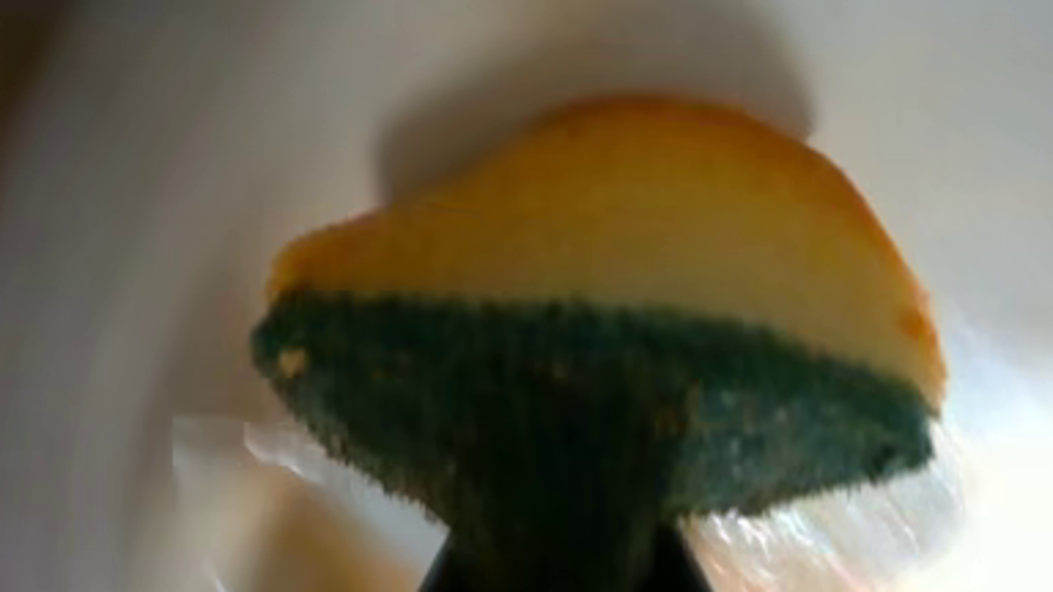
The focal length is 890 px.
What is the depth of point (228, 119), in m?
0.075
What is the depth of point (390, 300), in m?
0.073
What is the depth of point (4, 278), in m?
0.075
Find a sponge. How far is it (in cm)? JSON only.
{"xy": [607, 346], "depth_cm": 7.0}
